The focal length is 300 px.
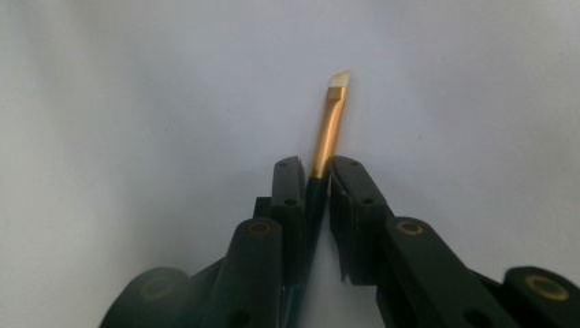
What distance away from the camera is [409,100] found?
11.3 cm

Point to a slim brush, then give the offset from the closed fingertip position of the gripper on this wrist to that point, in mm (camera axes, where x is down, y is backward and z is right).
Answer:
(327, 129), offset (-19, 2, 5)

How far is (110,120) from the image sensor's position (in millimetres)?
122

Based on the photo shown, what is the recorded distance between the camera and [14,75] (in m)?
0.129

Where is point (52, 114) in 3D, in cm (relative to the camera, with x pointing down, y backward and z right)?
(-2.1, -12.5, -10.0)

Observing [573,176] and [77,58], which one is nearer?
[573,176]

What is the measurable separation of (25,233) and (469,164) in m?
0.175

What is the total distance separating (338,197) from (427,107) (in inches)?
2.25

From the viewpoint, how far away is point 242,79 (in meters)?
0.119

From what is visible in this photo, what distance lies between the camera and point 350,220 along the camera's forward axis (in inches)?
2.92

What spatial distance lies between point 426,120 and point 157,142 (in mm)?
105

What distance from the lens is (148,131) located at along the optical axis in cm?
12.0

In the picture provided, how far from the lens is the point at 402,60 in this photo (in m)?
0.115

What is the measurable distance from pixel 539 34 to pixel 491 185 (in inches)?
2.40

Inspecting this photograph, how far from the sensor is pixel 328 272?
0.335ft

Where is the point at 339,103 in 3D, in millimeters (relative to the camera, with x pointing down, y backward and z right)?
(-23, -113, 19)

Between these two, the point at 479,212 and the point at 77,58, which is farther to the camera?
the point at 77,58
